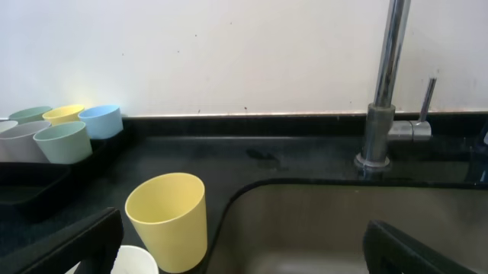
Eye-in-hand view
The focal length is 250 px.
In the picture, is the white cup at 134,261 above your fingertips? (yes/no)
No.
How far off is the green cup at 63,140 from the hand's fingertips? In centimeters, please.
41.1 cm away.
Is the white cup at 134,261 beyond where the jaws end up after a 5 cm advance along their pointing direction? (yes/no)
yes
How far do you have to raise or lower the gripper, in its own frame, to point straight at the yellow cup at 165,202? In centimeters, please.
The gripper's vertical error to the yellow cup at 165,202, expressed in its own frame, is 11.6 cm down.
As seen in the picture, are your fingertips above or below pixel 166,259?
In the picture, the fingertips are above pixel 166,259.
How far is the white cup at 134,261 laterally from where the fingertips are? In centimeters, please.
Roughly 10.7 cm to the left for the white cup at 134,261.
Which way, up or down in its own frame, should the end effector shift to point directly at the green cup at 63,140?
To aim directly at the green cup at 63,140, the end effector must shift, in its own frame, down.
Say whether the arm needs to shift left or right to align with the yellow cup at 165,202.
I'm going with left.
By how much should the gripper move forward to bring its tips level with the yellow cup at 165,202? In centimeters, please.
13.8 cm in the pointing direction.
